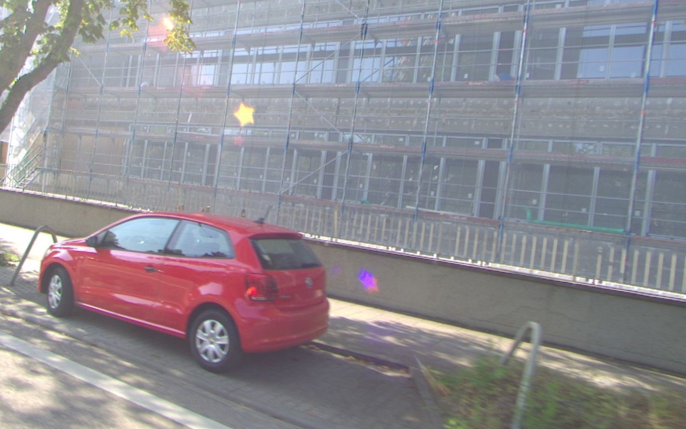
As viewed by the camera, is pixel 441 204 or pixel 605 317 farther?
pixel 441 204

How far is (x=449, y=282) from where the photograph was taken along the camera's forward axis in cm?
858

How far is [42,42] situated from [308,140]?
11.3m

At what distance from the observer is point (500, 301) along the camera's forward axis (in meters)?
8.27

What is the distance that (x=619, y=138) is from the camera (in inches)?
570

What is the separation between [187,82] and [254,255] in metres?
18.1

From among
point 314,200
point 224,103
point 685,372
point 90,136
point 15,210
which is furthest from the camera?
point 90,136

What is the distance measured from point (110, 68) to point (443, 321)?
21.1 metres

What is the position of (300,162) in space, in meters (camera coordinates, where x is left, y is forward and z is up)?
(1.58, 18.41, 1.80)

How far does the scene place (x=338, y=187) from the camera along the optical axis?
58.5 ft

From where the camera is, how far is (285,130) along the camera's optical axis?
2069 centimetres

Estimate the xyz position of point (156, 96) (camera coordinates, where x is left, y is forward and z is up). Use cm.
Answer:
(870, 2289, 531)

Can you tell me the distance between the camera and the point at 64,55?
8.09 metres

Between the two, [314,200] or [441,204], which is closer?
[441,204]

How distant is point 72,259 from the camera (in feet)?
18.9

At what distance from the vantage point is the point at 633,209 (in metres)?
14.3

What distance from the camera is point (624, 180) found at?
14377mm

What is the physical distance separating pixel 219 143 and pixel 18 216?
26.9 feet

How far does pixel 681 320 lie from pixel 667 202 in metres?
7.78

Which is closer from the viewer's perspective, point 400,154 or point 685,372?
point 685,372

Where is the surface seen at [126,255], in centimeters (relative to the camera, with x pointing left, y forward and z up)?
(240, 542, -43)

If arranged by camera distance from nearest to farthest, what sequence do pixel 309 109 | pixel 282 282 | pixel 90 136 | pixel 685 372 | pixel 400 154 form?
pixel 282 282, pixel 685 372, pixel 400 154, pixel 309 109, pixel 90 136

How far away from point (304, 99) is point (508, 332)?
12506 millimetres
